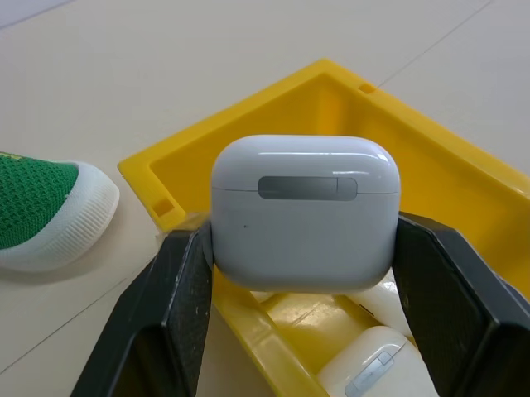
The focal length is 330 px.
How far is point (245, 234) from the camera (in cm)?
8.6
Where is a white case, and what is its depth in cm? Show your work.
Pixel: (304, 211)
Endpoints: (211, 211), (397, 216)
Apparent size = √((397 − 211)² + (216 − 211)²) = 186 px
Physical size ≈ 4.9 cm
Distance = focal length × physical size ÷ apparent size = 330 × 4.9 ÷ 186 = 8.7 cm
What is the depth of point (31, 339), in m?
0.17
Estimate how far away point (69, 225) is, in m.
0.18
